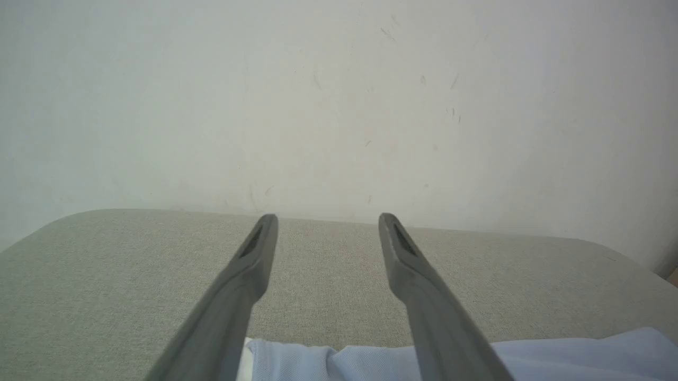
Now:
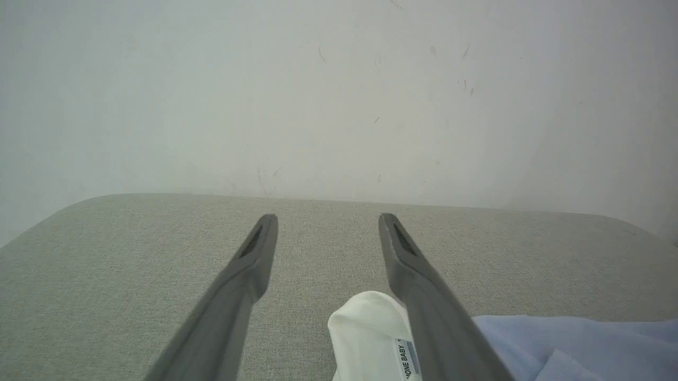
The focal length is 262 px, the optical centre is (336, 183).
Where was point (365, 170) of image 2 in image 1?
[355, 191]
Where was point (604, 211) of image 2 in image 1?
[586, 235]
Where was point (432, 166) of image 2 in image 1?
[421, 188]
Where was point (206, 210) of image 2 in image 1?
[196, 230]
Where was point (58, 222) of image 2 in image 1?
[45, 239]
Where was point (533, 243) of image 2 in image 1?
[515, 269]
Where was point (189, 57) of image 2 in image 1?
[186, 77]
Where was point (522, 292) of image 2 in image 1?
[503, 321]
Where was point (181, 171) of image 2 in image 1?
[172, 187]
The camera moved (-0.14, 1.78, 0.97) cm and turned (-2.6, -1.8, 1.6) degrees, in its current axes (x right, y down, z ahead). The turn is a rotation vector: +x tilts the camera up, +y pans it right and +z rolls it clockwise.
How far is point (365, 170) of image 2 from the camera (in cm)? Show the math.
Same point in image 1: (355, 191)
Lens distortion: small
Corrected for the turn = (355, 191) rotated by (2.6, 1.8, -1.6) degrees = (363, 178)
Shift in y = 178 - 170 = 8 px, too small to triangulate
Depth: about 60.3 cm
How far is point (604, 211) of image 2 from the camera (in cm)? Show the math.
Same point in image 1: (586, 235)
Lens distortion: too large to triangulate
Depth: about 69.0 cm
